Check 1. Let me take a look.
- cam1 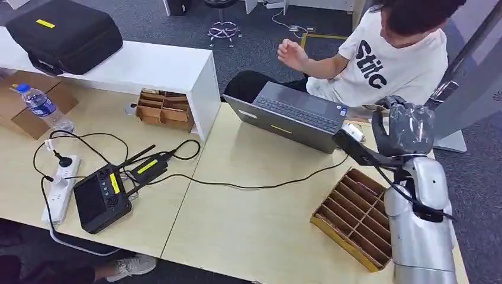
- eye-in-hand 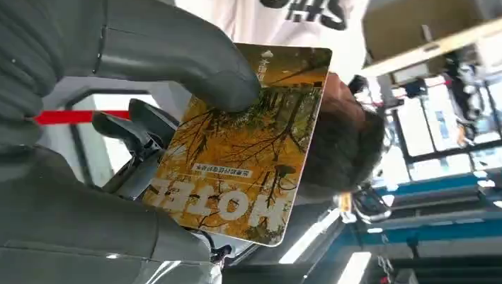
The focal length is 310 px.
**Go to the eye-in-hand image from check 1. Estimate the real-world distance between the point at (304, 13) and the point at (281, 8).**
About 52 millimetres, straight-line.

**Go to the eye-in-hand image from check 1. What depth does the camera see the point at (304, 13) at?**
572 millimetres from the camera.

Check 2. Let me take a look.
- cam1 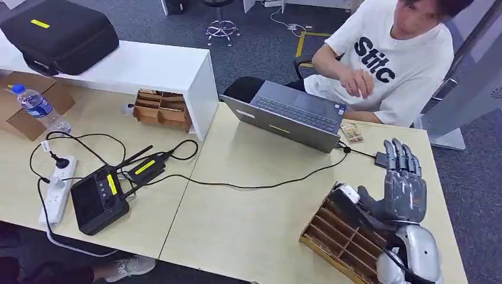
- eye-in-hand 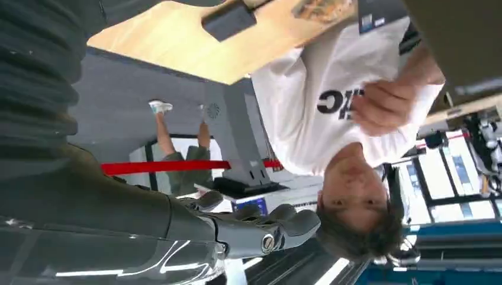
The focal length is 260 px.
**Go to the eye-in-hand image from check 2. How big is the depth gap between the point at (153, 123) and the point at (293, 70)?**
About 2338 millimetres.

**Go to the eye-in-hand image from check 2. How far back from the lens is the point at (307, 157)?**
Somewhere near 634 millimetres.

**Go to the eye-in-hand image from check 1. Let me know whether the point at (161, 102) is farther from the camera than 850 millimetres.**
yes

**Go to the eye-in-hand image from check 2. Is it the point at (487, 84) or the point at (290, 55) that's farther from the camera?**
The point at (290, 55) is more distant.

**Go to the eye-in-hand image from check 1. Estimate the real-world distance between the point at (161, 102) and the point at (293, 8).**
914 millimetres or so.

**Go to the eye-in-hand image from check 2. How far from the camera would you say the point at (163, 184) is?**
The depth is 3394 millimetres.

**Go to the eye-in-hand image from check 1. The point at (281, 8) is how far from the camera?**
547 millimetres from the camera.

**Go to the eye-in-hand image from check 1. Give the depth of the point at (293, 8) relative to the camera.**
Estimated at 558 millimetres.

